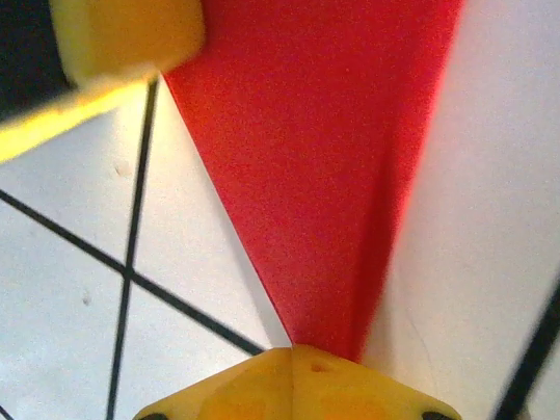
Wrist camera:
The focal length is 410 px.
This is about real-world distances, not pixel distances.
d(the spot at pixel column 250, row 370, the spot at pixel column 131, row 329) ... 62 mm
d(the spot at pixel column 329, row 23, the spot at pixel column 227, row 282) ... 63 mm
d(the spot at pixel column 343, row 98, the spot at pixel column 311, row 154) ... 13 mm
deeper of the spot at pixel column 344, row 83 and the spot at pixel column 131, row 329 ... The spot at pixel column 131, row 329
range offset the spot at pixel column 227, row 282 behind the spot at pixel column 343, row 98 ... 23 mm
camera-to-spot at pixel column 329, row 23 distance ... 78 mm
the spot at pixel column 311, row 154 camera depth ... 85 mm
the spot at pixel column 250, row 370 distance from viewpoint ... 78 mm
